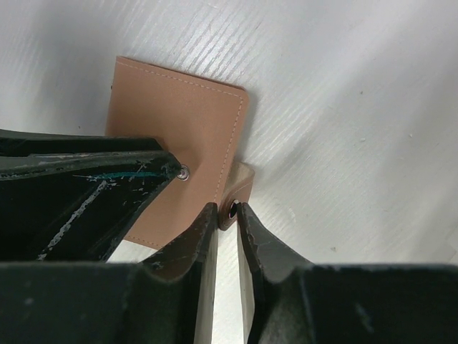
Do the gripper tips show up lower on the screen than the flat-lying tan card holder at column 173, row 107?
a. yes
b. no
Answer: a
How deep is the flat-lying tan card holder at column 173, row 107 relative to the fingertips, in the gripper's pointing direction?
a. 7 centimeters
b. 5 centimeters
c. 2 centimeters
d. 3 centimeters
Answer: b
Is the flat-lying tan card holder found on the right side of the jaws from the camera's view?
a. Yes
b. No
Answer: b
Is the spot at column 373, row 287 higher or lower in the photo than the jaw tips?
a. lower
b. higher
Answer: a
